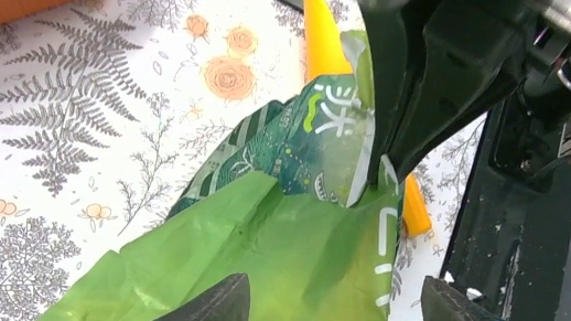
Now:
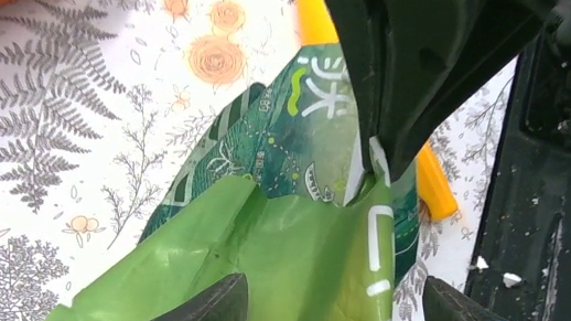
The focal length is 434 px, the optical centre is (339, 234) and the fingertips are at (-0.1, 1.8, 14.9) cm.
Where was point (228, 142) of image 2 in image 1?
[251, 150]
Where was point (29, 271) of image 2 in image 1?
[43, 249]
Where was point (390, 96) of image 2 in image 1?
[407, 127]
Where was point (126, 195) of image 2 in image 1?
[138, 189]
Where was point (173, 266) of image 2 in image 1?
[204, 235]
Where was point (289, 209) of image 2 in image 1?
[302, 204]
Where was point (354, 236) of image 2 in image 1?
[364, 228]
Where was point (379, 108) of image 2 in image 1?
[395, 134]
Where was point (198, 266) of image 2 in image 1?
[225, 238]
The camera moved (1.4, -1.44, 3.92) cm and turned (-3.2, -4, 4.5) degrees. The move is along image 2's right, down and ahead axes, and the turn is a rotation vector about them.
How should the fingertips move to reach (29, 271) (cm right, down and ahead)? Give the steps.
Same point in image 1: (43, 249)
Lens distortion: small
With the camera's turn undone = (43, 249) rotated by (3.2, 4, -4.5) degrees = (87, 246)
Disparity in x = 87 - 29 = 58 px
Pixels from centre = 87 - 339 = -252 px
Depth = (focal length · move right - pixels from centre · move ahead) / disparity = (434 · 1.4 - (-252) · 3.92) / 58 = (607.6 - (-987.84)) / 58 = 1595.44 / 58 = 27.5 cm
Right of the camera ≈ -20.0 cm
Down from the camera ≈ 2.4 cm
From the fingertips = (right, down, depth) - fingertips = (-20.0, 2.4, 27.5) - (-0.1, 1.8, 14.9) = (-19.9, 0.6, 12.6) cm
Is that point where the fingertips would close? no
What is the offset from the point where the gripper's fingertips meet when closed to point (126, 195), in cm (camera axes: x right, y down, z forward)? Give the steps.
Same point in image 1: (138, 189)
Lens distortion: small
With the camera's turn undone = (138, 189) rotated by (3.2, 4, -4.5) degrees = (169, 180)
Disparity in x = 169 - 126 = 43 px
Pixels from centre = 169 - 339 = -170 px
Depth = (focal length · move right - pixels from centre · move ahead) / disparity = (434 · 1.4 - (-170) · 3.92) / 43 = (607.6 - (-666.4)) / 43 = 1274 / 43 = 29.6 cm
Right of the camera = (x - centre x) · depth / focal length = (126 - 339) · 29.6 / 434 = -14.5 cm
Down from the camera = (y - centre y) · depth / focal length = (195 - 234) · 29.6 / 434 = -2.7 cm
From the fingertips = (right, down, depth) - fingertips = (-14.5, -2.7, 29.6) - (-0.1, 1.8, 14.9) = (-14.4, -4.5, 14.7) cm
Is that point where the fingertips would close? no
